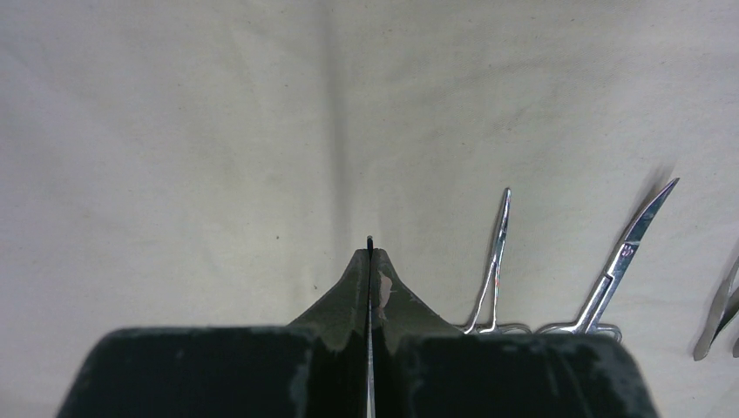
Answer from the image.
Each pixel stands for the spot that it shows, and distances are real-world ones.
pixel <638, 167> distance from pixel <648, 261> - 64 millimeters
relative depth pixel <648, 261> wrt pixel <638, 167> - 32 millimeters
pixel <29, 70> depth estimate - 149 millimeters
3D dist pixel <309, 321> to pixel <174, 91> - 125 millimeters
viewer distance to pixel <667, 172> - 174 millimeters
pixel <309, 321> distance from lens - 79 millimeters
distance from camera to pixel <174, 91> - 154 millimeters
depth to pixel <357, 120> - 161 millimeters
